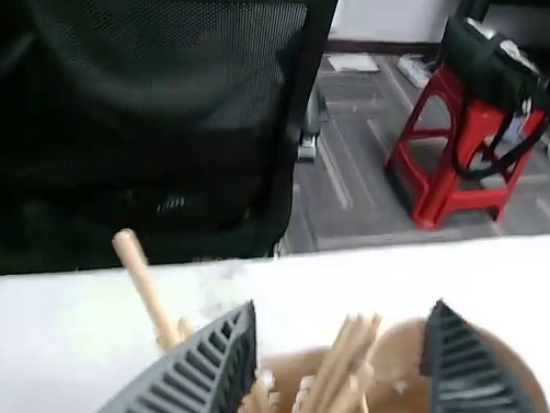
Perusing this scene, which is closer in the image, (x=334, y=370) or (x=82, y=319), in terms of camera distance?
(x=334, y=370)

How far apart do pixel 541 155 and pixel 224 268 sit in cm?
172.2

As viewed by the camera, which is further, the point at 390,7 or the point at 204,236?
the point at 390,7

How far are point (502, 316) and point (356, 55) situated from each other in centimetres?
195.1

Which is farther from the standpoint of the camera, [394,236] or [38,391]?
[394,236]

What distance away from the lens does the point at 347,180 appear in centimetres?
156.5

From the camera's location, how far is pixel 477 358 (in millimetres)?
98

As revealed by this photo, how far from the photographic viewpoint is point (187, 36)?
0.53 metres

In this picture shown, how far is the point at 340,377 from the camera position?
0.20 metres

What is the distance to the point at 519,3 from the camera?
2.16 metres

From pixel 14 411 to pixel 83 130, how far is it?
15.78 inches

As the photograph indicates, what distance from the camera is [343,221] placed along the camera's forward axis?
57.28 inches

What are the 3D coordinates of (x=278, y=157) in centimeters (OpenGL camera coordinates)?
(0.5, 6.7, -67.7)

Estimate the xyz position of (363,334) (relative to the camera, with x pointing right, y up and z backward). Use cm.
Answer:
(3.6, -5.3, -20.5)

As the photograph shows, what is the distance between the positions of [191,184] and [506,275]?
1.427ft

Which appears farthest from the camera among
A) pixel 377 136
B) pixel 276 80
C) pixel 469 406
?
pixel 377 136

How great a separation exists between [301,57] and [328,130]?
3.806 feet

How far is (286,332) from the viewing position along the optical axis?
377mm

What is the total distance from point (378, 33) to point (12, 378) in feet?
7.30

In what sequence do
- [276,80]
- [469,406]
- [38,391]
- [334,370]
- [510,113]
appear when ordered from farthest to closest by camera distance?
[510,113] → [276,80] → [38,391] → [334,370] → [469,406]

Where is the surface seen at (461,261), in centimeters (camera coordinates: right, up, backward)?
(16.3, -4.8, -43.5)

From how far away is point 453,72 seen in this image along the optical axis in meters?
1.43

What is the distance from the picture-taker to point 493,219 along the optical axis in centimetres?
155.1
